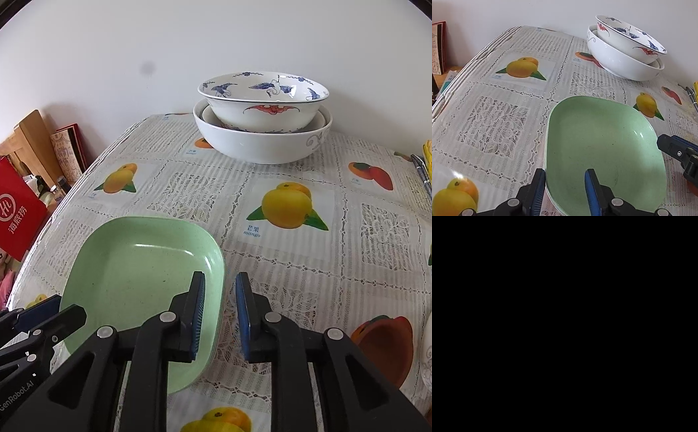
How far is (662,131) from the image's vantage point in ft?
0.82

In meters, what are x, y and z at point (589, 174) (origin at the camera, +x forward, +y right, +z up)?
(0.100, 0.017, -0.046)

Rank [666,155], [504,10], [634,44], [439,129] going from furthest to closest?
[504,10] > [634,44] > [666,155] > [439,129]

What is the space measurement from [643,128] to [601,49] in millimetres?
170

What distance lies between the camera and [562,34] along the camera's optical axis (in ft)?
1.38

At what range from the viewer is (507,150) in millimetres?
162

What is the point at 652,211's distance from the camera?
11.2cm

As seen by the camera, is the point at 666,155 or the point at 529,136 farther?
the point at 666,155

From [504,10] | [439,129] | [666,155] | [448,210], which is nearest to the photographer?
[448,210]

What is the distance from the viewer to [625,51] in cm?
27.2

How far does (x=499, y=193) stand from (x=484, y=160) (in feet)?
0.13

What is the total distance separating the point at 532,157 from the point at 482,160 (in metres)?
0.06

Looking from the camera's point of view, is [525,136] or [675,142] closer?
[675,142]

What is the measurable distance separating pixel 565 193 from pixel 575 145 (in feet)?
0.19

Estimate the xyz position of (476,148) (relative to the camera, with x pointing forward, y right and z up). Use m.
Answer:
(0.152, -0.103, -0.043)

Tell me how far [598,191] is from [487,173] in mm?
120

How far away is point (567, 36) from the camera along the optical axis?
0.41 metres

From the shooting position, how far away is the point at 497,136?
17.0 centimetres

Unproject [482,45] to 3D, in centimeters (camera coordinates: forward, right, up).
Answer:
(46.3, -28.8, 23.3)

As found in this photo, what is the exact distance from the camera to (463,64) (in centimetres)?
51.0

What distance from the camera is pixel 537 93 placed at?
0.23 meters

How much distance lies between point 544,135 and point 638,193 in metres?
0.13

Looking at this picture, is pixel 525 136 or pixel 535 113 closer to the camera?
pixel 525 136
